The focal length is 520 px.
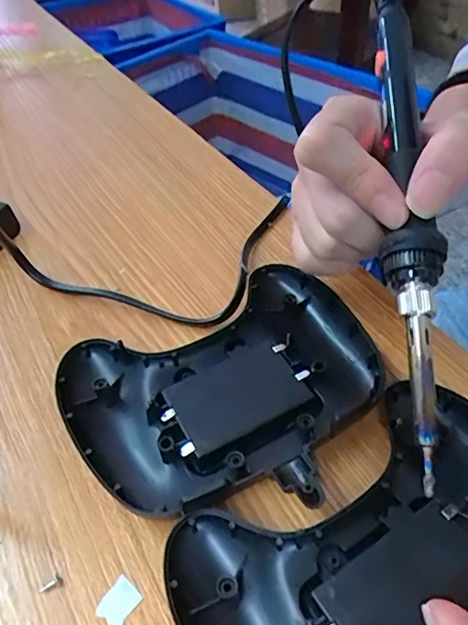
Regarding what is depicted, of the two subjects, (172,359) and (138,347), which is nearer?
(172,359)

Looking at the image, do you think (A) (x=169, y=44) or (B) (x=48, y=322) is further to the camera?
(A) (x=169, y=44)

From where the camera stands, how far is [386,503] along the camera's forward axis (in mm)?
171

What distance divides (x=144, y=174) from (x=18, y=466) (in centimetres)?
23.2

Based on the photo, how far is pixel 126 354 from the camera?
0.713 ft

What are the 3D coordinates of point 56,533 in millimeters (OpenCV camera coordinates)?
(-63, 78, 183)

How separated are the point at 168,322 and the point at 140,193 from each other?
134 mm

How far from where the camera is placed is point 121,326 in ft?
0.83

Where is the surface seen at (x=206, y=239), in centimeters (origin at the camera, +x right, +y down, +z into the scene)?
(-1.6, -4.2, 29.8)

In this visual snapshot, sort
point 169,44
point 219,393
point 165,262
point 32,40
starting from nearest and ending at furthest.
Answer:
point 219,393 → point 165,262 → point 32,40 → point 169,44

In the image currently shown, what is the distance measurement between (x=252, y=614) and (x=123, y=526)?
0.178ft

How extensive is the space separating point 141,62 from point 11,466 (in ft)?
4.80

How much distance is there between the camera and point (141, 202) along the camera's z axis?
0.34 metres

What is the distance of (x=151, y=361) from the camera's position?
216 mm

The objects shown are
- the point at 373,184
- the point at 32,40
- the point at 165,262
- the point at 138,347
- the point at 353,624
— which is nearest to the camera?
the point at 353,624

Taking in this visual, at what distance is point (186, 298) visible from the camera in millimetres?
263

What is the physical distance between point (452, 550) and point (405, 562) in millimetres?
15

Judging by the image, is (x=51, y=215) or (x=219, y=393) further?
(x=51, y=215)

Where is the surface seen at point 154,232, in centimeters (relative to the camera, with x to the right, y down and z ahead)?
(-4.8, -4.8, 30.9)

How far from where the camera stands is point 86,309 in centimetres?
26.3

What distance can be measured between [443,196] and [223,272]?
0.12 meters

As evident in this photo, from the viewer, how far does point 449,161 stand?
177 mm

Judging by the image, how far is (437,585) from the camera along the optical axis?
0.15 metres
